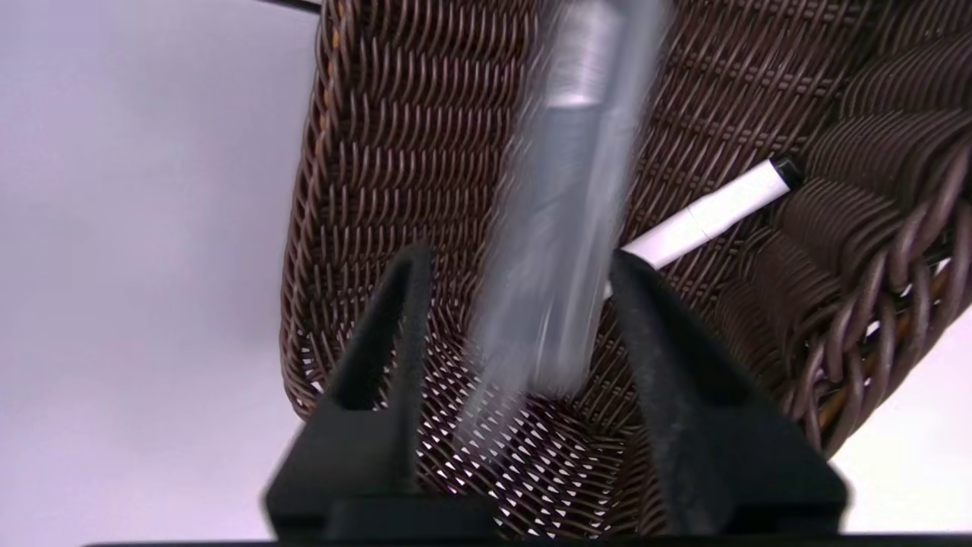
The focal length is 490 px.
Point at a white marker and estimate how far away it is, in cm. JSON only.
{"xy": [696, 225], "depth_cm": 19.8}
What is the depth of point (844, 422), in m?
0.106
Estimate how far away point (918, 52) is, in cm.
13.1
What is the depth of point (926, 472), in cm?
18.3
